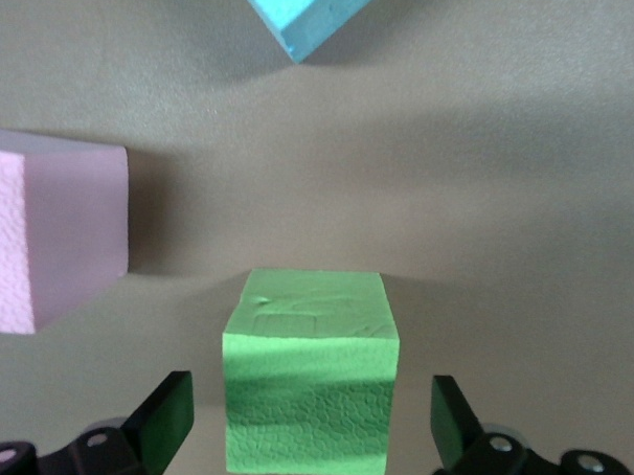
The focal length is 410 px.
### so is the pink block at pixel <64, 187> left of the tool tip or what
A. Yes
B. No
A

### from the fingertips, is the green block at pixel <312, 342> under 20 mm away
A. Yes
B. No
B

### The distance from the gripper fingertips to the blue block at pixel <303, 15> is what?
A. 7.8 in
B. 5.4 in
B

